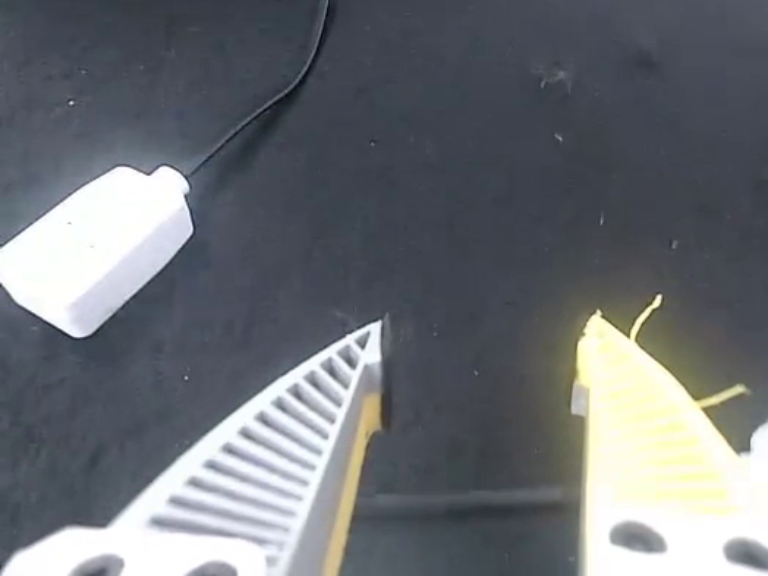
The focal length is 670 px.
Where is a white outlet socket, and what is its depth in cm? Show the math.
Position in the image: (97, 246)
Endpoints: (65, 199), (143, 287)
Size in pixels = sqrt((143 - 65)^2 + (287 - 199)^2) = 118 px
Real size ≈ 3.3 cm
Depth = focal length * real size / size in pixels = 670 * 3.3 / 118 = 18.7 cm
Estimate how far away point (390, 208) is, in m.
0.231
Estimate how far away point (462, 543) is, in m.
0.169
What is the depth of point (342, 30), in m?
0.288
